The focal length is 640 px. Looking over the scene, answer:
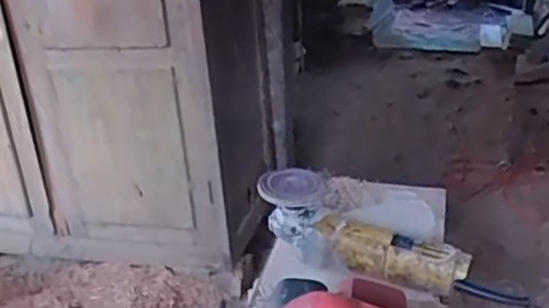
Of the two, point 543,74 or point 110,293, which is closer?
point 110,293

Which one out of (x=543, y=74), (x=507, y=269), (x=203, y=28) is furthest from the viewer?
(x=543, y=74)

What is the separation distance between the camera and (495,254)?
2010mm

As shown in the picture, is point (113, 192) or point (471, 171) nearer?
point (113, 192)

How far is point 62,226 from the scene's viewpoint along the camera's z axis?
6.062 feet

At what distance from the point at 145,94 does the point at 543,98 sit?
1803 millimetres

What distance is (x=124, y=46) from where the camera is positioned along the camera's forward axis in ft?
4.93

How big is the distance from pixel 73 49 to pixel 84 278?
640mm

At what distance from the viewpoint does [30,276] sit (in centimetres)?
194.5

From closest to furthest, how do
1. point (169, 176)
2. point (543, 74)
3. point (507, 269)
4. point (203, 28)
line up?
point (203, 28) < point (169, 176) < point (507, 269) < point (543, 74)

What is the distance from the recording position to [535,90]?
2.66m

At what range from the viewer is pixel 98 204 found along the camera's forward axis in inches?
67.68

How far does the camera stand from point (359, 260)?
0.85m

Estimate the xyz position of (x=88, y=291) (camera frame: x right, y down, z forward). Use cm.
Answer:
(-50.7, 37.5, 176.8)

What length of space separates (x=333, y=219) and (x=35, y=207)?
1.27 metres

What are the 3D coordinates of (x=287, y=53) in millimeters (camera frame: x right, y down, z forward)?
(41, -321, 2047)

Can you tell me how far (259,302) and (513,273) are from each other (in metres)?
1.35

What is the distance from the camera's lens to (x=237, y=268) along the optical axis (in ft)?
5.67

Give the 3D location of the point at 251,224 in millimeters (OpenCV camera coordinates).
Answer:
(-65, 206, 1871)

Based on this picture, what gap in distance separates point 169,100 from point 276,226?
2.552 feet

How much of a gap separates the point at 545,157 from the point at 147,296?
73.01 inches

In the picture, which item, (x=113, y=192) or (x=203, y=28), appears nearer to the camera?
(x=203, y=28)

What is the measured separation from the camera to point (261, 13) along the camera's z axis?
1.83 metres
